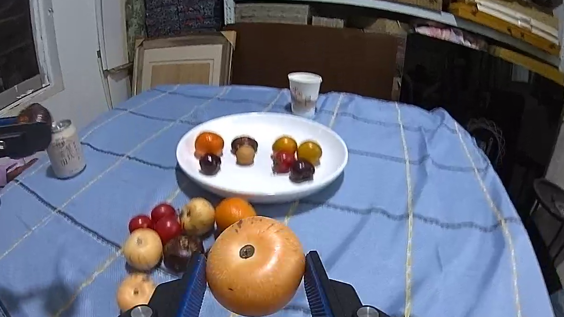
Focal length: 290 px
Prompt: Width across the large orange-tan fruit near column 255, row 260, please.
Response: 3.9 cm

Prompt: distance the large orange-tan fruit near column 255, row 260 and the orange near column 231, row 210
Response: 19.6 cm

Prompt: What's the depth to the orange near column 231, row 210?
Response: 30.4 cm

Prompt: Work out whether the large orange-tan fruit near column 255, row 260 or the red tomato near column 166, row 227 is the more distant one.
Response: the red tomato

